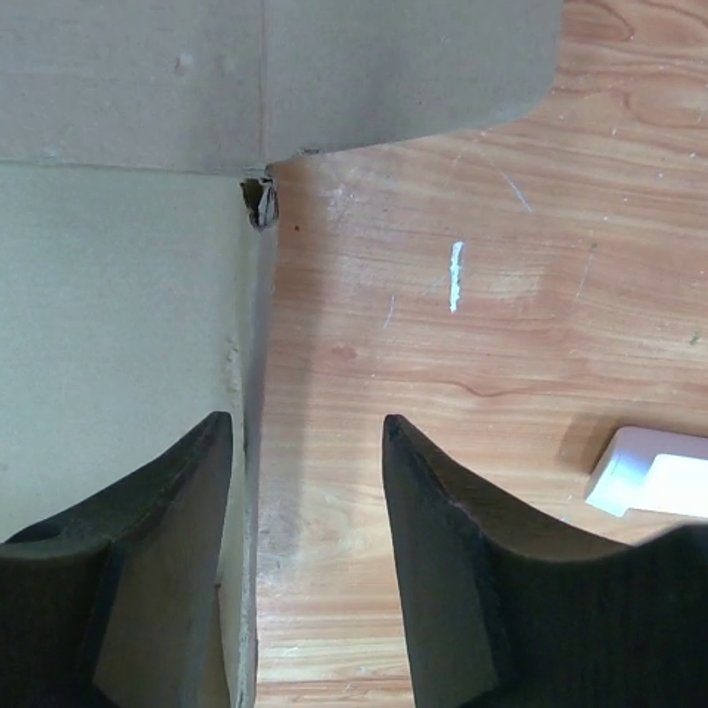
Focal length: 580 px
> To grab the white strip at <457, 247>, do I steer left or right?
right
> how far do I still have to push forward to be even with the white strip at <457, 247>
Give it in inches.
2.9 inches
